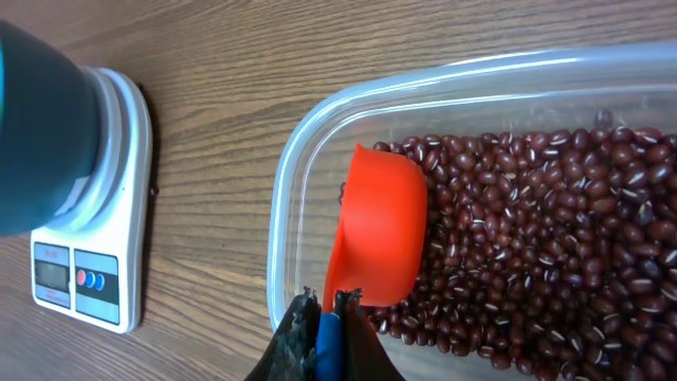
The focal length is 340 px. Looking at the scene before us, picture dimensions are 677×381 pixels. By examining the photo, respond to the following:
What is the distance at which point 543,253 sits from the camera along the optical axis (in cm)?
13.4

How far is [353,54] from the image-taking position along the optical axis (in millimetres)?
212

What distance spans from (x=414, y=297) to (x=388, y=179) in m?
0.065

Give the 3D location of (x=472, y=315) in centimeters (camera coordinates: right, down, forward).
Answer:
(5.7, 5.3, 14.2)

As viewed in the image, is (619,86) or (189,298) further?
(189,298)

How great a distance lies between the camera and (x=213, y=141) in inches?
10.27

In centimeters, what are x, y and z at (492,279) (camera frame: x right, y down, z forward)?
(6.4, 3.7, 14.0)

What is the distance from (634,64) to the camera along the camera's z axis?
0.286 feet

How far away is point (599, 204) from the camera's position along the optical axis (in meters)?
0.119

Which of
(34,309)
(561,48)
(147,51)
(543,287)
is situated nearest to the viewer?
(543,287)

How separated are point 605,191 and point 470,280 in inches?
2.33

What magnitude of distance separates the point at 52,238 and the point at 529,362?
0.383 m

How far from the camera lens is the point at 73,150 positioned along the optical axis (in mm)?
236

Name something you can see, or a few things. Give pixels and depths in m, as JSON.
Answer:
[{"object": "orange scoop", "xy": [382, 221], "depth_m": 0.113}]

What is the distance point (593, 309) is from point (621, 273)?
0.016 meters

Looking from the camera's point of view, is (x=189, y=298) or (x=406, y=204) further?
(x=189, y=298)

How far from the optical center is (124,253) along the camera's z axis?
265 millimetres

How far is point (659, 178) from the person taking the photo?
109 millimetres
